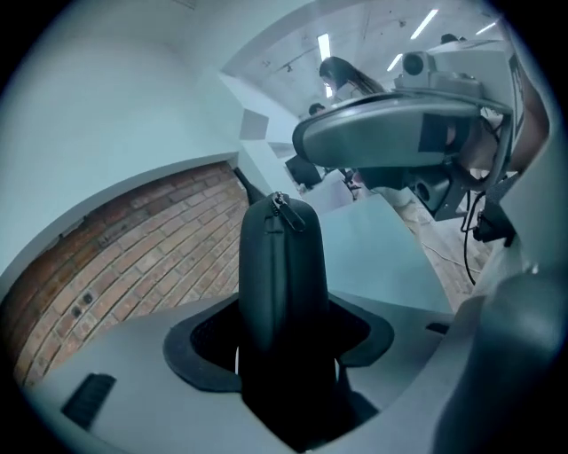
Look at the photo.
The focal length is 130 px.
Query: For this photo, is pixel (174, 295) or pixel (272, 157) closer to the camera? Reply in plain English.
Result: Pixel (174, 295) sits closer.
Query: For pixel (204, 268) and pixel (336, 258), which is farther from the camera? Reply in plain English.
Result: Pixel (204, 268) lies farther out.
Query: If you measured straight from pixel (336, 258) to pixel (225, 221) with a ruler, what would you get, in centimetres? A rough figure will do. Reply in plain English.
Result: The distance is about 63 cm.
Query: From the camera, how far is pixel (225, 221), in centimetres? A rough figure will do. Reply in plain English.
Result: Estimated at 77 cm.
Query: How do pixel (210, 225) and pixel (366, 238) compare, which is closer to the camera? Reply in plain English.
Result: I'd say pixel (366, 238).
